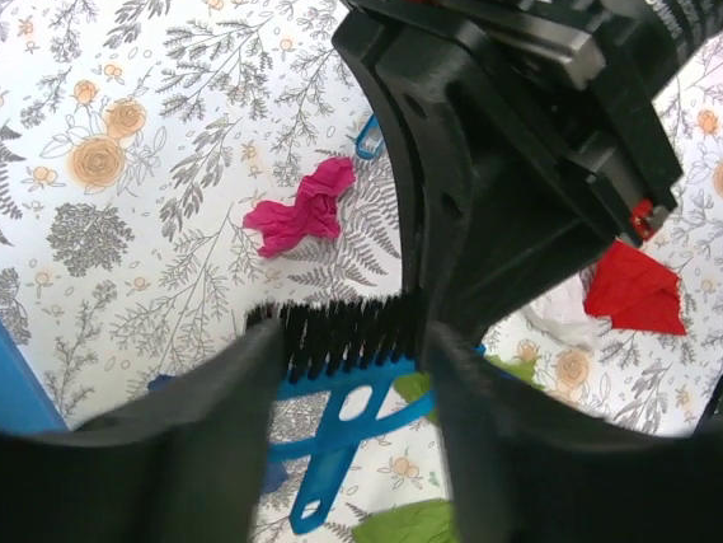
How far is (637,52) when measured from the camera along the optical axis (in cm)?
11.6

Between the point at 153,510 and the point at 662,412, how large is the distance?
0.447m

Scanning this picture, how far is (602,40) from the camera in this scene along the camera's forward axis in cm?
9.2

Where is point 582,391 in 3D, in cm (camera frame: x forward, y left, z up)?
(39.9, -17.8, -9.6)

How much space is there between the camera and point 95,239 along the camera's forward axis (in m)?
0.379

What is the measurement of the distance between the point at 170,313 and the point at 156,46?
0.705 ft

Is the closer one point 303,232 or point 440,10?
point 440,10

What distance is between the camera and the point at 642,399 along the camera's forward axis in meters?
0.402

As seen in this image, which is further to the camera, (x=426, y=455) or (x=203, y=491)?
(x=426, y=455)

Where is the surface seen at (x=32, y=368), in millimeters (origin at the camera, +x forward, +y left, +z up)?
(366, 245, -72)

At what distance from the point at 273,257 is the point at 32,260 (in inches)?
7.18

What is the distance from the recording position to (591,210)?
0.473 ft

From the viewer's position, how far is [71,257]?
37.6 centimetres

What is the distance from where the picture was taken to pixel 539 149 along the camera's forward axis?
0.122 meters

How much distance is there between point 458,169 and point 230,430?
3.03 inches

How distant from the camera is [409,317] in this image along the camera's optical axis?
0.567 ft

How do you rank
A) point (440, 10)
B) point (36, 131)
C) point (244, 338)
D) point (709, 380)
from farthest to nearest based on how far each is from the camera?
point (709, 380) > point (36, 131) > point (244, 338) > point (440, 10)

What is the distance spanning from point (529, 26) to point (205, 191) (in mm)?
332

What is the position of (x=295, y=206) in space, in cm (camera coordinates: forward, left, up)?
(37.8, 5.0, 4.9)

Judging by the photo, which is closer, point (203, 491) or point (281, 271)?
point (203, 491)

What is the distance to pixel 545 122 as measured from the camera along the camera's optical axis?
0.118 m

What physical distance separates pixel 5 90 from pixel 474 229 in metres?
0.414

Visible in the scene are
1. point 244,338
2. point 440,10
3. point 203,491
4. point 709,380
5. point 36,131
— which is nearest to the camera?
point 203,491
